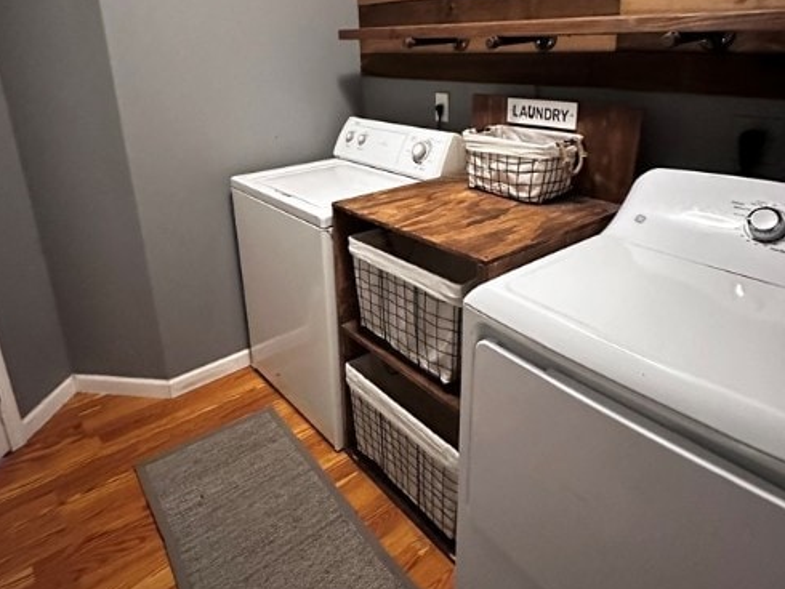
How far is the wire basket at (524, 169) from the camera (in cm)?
150.3
